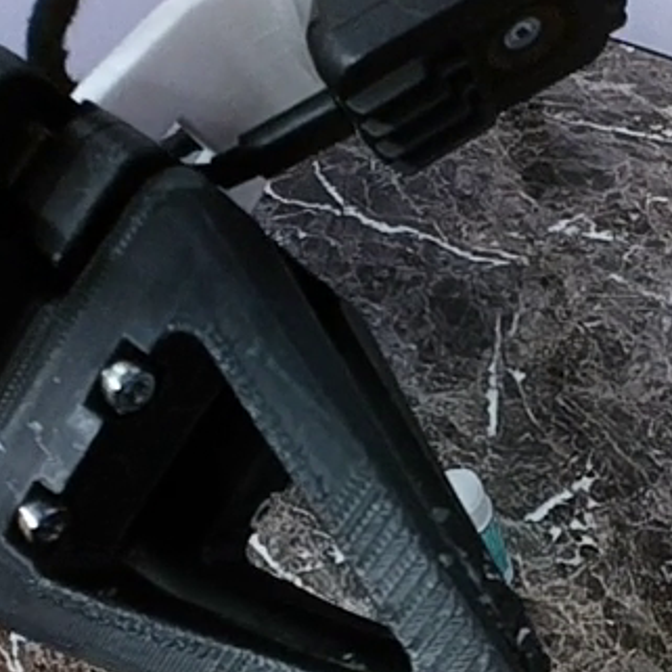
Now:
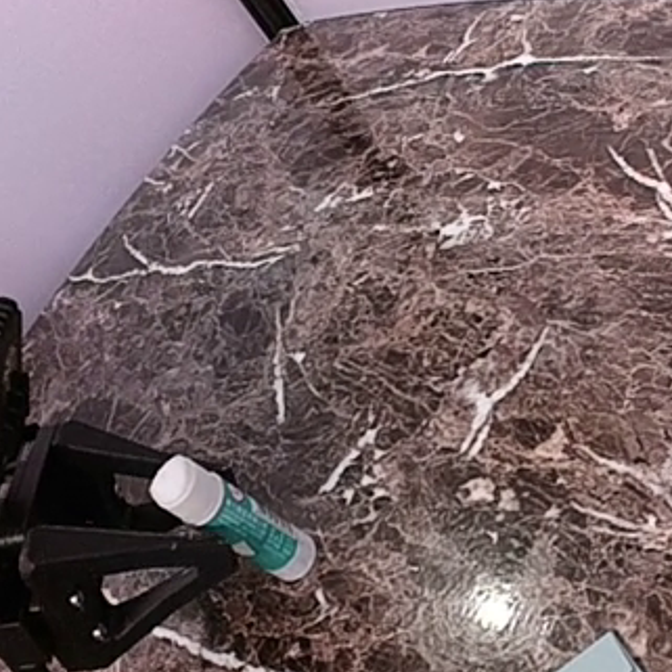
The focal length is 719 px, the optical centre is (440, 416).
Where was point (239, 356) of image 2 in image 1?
[450, 349]
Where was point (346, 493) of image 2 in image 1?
[553, 529]
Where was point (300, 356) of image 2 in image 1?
[519, 376]
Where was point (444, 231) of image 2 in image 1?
out of view
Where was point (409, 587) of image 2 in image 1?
[602, 637]
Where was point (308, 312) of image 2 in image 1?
[533, 334]
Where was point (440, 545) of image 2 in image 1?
[638, 608]
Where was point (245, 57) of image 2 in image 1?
hidden
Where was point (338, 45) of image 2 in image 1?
hidden
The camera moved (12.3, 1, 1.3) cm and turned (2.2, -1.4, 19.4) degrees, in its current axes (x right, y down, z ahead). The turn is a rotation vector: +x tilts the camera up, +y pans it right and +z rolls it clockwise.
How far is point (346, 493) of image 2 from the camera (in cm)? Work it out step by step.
In image 1: (553, 529)
Lens distortion: small
With the camera's turn undone = (553, 529) rotated by (-2.2, 1.4, -19.4) degrees = (608, 510)
Shift in x = 608 − 346 = 262 px
Pixels from centre = 608 − 440 = 168 px
Depth = (focal length × move right − pixels from centre × move ahead) / shift = (719 × 12.3 − 168 × 1.3) / 262 = (8843.7 − 218.4) / 262 = 8625.3 / 262 = 32.9 cm
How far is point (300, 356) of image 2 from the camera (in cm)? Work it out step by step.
In image 1: (519, 376)
Lens distortion: small
With the camera's turn undone = (519, 376) rotated by (-2.2, 1.4, -19.4) degrees = (523, 376)
Shift in x = 523 − 300 = 223 px
Pixels from centre = 523 − 440 = 83 px
Depth = (focal length × move right − pixels from centre × move ahead) / shift = (719 × 12.3 − 83 × 1.3) / 223 = (8843.7 − 107.9) / 223 = 8735.8 / 223 = 39.2 cm
